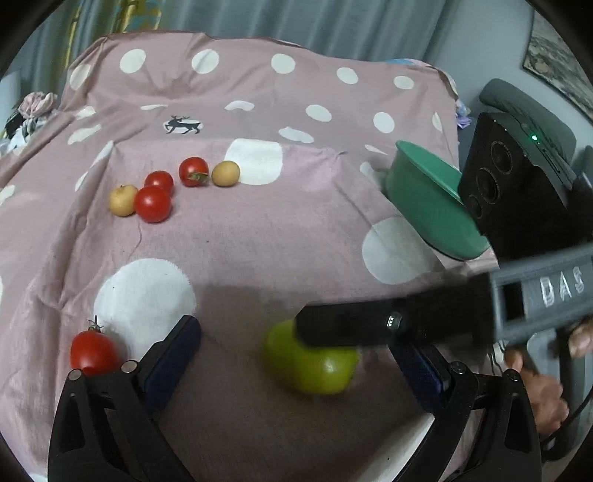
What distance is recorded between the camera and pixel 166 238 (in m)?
0.145

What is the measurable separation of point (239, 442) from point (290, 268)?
11.4 cm

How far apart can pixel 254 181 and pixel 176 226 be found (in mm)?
100

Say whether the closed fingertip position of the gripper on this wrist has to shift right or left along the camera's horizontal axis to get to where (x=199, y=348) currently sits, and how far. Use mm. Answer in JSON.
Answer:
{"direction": "left", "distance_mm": 49}

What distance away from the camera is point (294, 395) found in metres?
0.099

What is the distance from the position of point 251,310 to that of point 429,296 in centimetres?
9.8

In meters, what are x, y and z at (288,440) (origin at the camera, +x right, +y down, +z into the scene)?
(-0.003, 0.088, 0.080)

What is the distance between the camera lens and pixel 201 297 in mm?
124

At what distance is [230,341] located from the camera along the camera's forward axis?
11.1cm

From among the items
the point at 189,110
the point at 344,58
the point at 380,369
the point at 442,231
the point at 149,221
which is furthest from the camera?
the point at 344,58

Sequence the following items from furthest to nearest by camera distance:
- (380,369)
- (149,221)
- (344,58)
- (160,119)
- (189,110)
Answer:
(344,58) → (189,110) → (160,119) → (149,221) → (380,369)

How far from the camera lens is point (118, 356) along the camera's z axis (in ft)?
0.261

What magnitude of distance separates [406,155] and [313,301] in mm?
196

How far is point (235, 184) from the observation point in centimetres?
21.4

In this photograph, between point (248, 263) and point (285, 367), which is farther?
point (248, 263)

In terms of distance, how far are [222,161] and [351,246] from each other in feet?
0.465

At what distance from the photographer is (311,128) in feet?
1.365

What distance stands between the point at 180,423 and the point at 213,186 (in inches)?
7.56

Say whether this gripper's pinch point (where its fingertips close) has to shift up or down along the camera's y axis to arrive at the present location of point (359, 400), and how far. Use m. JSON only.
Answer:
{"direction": "down", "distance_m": 0.046}

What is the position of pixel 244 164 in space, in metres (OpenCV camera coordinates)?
(-0.053, -0.094, 0.224)

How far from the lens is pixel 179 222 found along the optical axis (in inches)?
6.26

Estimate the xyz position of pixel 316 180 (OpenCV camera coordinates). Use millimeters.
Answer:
(24, -81, 246)

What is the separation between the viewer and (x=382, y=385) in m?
0.111

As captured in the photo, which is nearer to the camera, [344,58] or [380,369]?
[380,369]

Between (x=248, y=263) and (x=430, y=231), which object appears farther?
(x=430, y=231)

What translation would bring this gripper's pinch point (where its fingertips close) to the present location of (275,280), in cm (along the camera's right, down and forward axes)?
(-1.2, -1.7, 1.7)

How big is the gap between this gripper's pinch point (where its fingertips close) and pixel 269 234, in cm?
7.0
